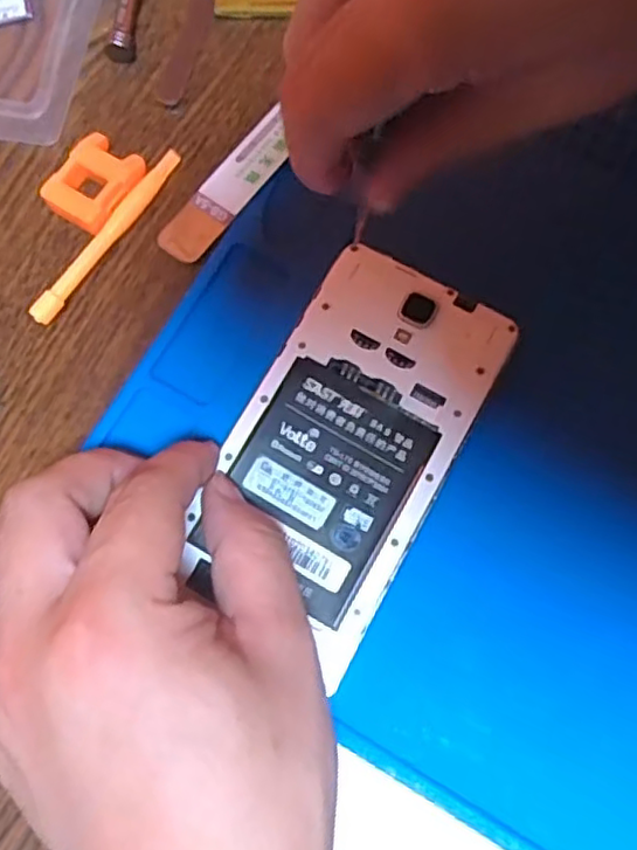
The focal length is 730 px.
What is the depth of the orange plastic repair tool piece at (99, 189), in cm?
28.0
